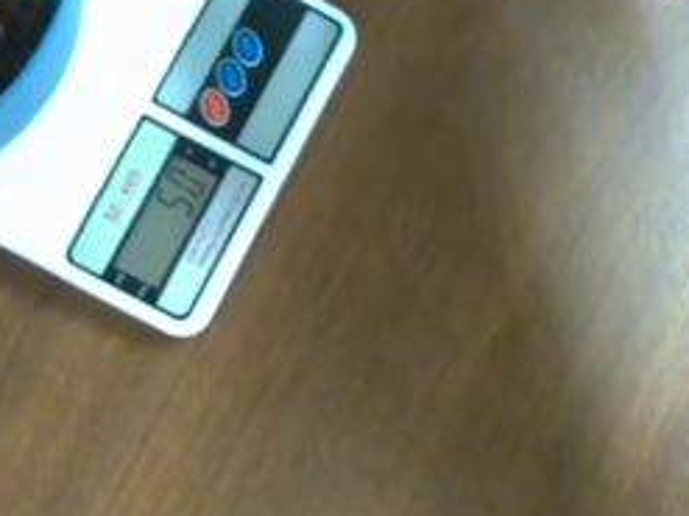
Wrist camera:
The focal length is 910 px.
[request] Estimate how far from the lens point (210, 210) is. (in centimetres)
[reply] 36.7 centimetres
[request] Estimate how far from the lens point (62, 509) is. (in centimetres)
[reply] 35.5 centimetres
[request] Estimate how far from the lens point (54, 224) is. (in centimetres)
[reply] 35.8 centimetres
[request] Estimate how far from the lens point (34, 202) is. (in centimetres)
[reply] 35.8 centimetres
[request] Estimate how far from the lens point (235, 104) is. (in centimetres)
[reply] 37.6 centimetres
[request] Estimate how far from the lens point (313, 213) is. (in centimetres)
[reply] 38.6 centimetres
